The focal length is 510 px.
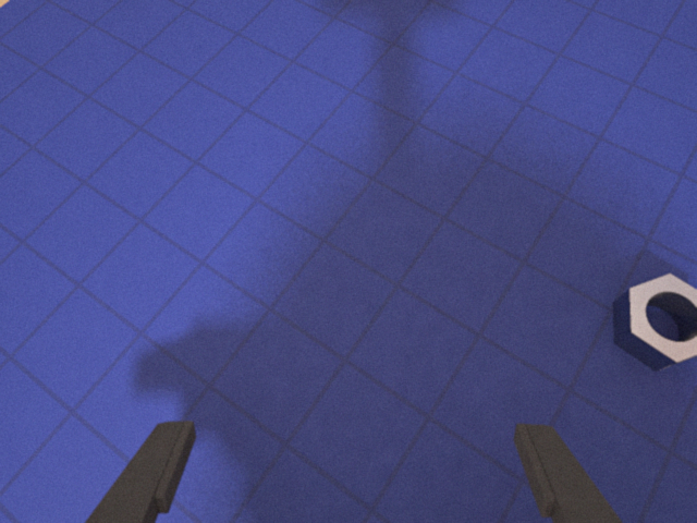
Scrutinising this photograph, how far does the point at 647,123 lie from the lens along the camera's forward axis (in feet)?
0.69

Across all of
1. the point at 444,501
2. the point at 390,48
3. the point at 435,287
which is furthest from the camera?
the point at 390,48

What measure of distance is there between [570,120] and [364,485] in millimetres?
163

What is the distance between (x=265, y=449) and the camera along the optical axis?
0.16m

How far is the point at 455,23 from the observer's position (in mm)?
238

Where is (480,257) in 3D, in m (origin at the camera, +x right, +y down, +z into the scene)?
(0.049, -0.001, 0.188)

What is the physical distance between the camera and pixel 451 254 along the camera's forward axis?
7.45 inches

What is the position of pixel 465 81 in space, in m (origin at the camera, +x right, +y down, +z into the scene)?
(0.051, -0.079, 0.223)

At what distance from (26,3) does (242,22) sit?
0.12m

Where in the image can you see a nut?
[638,330]

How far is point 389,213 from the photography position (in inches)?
7.79

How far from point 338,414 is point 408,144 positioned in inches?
4.38

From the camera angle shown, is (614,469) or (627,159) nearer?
(614,469)

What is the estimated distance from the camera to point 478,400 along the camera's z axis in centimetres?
16.7

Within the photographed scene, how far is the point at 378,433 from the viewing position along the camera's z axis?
164 mm

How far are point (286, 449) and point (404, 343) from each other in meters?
0.05

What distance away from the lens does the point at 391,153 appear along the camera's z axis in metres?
0.21

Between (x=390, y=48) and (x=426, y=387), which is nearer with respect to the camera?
(x=426, y=387)
